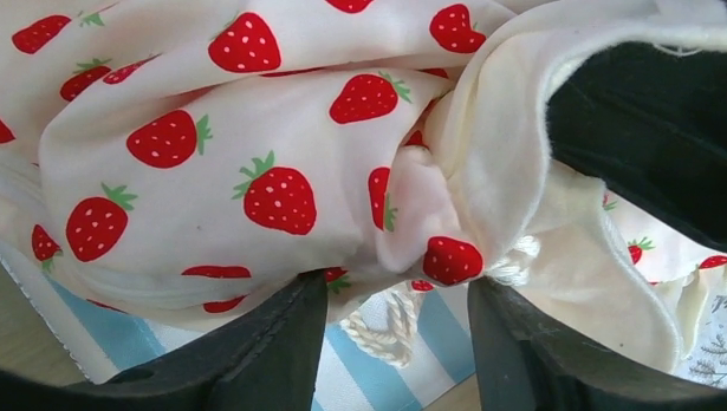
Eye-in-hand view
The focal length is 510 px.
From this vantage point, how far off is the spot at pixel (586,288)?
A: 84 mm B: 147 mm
B
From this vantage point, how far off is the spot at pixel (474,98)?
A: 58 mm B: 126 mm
B
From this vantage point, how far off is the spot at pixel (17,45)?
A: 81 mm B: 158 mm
B
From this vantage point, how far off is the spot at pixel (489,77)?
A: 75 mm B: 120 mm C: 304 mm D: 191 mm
B
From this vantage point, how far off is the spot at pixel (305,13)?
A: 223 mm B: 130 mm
B
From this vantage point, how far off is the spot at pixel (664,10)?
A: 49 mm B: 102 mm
B
